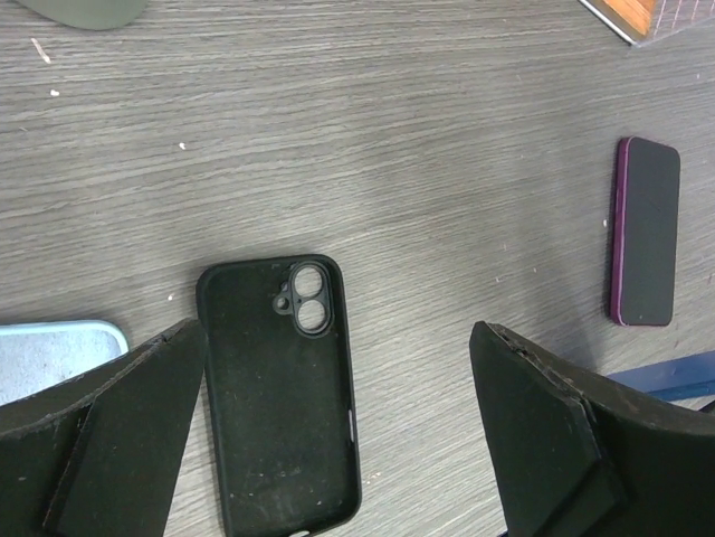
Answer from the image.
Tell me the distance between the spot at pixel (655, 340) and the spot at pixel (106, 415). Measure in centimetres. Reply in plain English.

Straight-line distance, the spot at pixel (655, 340) to the spot at pixel (106, 415): 43.2 centimeters.

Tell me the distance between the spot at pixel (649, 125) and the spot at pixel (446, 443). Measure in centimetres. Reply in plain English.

Straight-line distance, the spot at pixel (649, 125) to the spot at pixel (446, 443): 30.0 centimeters.

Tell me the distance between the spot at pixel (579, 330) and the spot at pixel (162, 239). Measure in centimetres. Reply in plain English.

Straight-line distance, the spot at pixel (579, 330) to the spot at pixel (162, 239): 29.6 centimeters.

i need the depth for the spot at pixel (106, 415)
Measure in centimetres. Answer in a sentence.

The camera depth at the spot at pixel (106, 415) is 8.5 centimeters.

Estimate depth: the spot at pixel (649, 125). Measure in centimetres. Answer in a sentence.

Relative to the camera, the spot at pixel (649, 125) sits at a depth of 38.8 centimeters.

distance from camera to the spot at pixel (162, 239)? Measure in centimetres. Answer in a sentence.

The distance between the lens and the spot at pixel (162, 239) is 22.9 centimeters.

